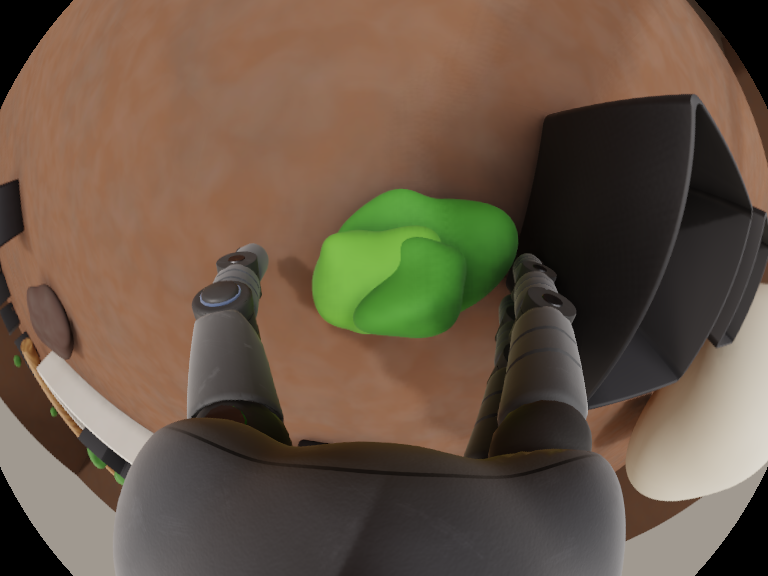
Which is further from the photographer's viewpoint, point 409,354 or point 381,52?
point 409,354

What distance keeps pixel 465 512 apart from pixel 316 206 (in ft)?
0.612

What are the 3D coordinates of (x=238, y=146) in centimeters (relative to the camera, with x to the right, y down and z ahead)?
(-11.0, -10.7, 15.1)

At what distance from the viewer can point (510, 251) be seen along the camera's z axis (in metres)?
0.137

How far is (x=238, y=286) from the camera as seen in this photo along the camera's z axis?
0.094m

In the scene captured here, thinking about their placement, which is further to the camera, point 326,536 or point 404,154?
point 404,154

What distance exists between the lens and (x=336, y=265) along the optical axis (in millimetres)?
132

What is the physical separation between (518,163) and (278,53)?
0.642 ft

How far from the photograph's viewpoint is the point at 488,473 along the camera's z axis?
0.029m

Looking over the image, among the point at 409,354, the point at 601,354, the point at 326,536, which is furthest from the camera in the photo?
the point at 409,354

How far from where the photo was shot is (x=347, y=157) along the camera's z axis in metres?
0.159

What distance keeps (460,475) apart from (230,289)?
0.316 feet

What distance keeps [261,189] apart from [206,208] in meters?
0.058

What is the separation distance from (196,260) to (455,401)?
321 millimetres

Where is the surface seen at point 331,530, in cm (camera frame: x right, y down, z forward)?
(-0.5, 2.5, 1.8)

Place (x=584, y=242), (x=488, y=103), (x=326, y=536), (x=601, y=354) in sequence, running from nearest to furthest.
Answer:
1. (x=326, y=536)
2. (x=601, y=354)
3. (x=584, y=242)
4. (x=488, y=103)

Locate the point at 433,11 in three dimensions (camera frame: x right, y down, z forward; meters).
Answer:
(0.035, -0.196, 0.101)

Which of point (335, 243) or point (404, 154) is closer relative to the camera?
point (335, 243)

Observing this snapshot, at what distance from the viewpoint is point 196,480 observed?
0.88 inches

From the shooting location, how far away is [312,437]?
329 millimetres

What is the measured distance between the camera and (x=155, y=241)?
184 millimetres

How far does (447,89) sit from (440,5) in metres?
0.076

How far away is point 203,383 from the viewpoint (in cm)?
5.2
